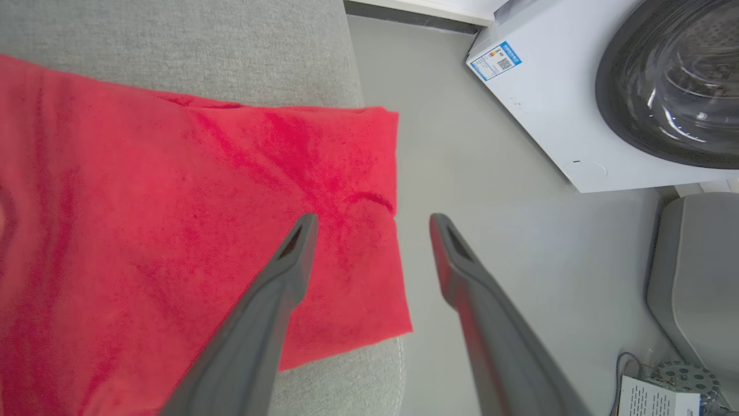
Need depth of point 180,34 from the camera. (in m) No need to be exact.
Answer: 0.15 metres
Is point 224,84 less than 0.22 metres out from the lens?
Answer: yes
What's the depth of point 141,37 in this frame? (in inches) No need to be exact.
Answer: 5 inches
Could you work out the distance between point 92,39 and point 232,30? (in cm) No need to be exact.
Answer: 7 centimetres
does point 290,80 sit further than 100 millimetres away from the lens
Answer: yes
